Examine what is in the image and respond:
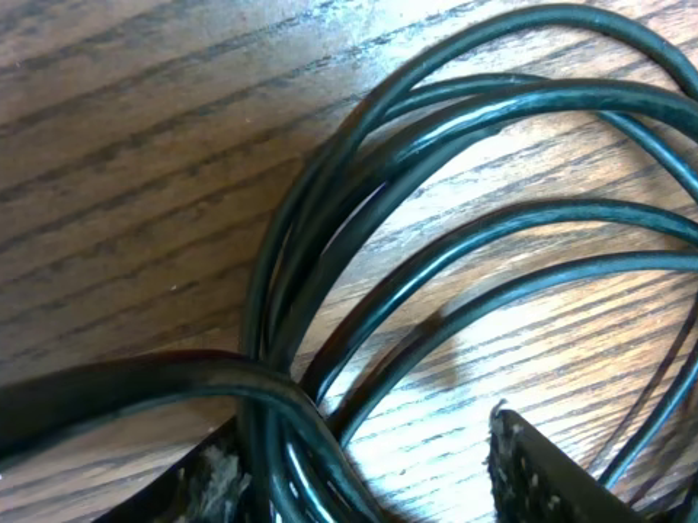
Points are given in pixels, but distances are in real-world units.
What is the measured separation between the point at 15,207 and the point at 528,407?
0.11 meters

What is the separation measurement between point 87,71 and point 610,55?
0.09m

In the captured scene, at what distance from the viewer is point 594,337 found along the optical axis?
4.24 inches

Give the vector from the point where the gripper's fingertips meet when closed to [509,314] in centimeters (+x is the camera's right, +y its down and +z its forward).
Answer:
(2.9, -2.2, 0.7)

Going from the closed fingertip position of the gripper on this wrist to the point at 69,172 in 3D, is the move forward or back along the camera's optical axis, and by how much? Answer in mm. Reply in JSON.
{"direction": "back", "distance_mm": 17}

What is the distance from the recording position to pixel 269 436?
0.302ft

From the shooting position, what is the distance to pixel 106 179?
3.12 inches

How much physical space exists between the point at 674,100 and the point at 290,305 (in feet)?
0.27

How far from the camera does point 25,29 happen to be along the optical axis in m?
0.07

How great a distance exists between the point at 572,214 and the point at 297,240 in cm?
5.6

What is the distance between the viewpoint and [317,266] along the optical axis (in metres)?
0.09

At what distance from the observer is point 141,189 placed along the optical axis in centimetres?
8.1

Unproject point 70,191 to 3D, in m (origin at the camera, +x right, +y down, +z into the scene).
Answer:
(-0.044, -0.011, 0.079)

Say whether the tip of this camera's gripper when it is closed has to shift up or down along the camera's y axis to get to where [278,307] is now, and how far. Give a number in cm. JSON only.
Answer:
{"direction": "up", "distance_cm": 2.6}

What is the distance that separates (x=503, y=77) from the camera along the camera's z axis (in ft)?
0.28

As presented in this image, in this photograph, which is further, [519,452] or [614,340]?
[614,340]

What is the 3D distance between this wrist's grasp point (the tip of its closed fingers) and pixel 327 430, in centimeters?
1.1

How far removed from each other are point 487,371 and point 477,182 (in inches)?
1.71

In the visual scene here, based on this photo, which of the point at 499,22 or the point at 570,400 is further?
the point at 570,400

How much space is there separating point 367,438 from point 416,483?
2.0cm

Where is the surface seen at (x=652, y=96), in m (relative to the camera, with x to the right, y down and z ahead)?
(0.057, -0.031, 0.084)

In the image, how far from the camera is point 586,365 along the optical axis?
0.361 feet

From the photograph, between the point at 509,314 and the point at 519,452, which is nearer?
the point at 519,452

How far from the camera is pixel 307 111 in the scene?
0.08 m

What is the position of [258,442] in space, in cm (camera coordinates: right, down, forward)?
(-1.6, 3.3, 8.7)
